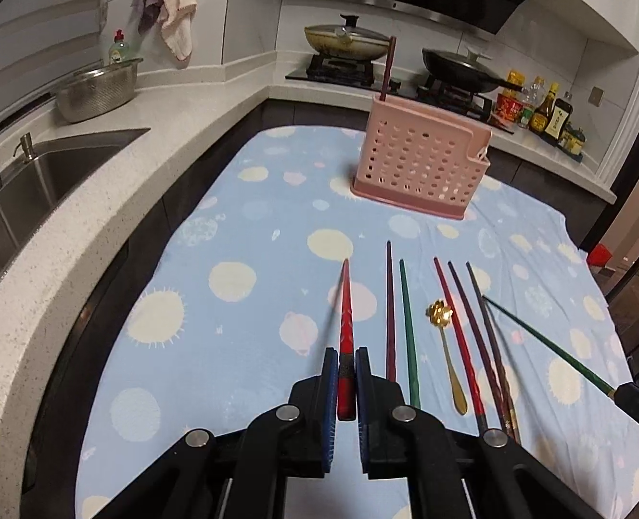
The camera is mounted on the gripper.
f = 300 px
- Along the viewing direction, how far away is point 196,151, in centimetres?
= 41.5
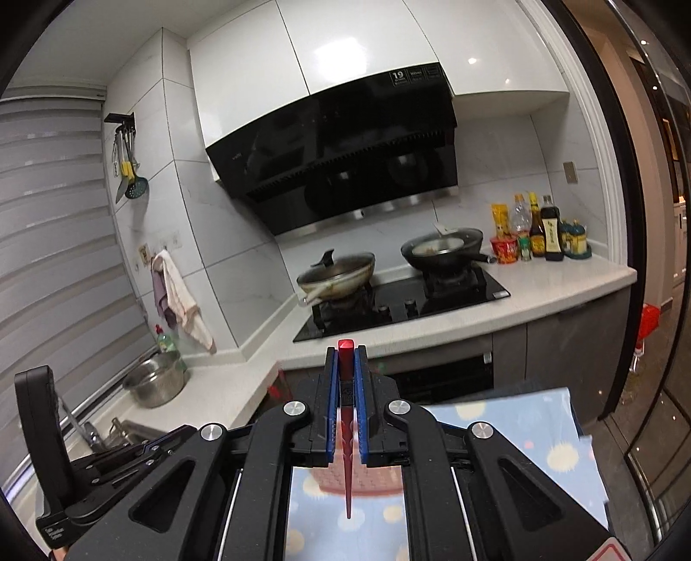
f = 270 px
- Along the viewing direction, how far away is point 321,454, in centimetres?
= 6.2
